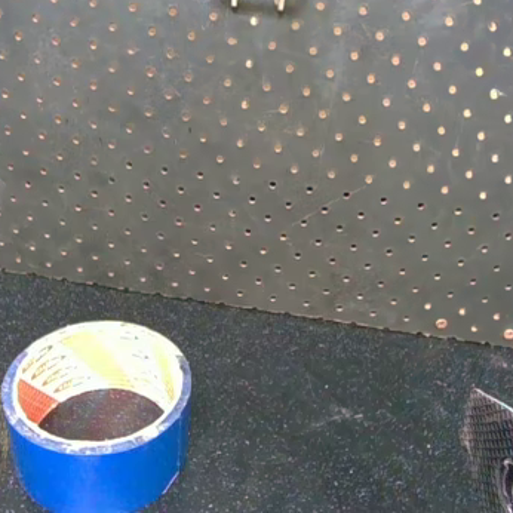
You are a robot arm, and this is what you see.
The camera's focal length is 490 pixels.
Operator: how far should the hand go to the side and up or down to be in front of the roll at (98, 423)
Use centimeters.
Robot: Left: 8 centimeters; down: 14 centimeters
Operator: if the hand moves 6 centimeters straight ahead, does it still fall short of the roll at (98, 423)
(Y/N)
Robot: Y
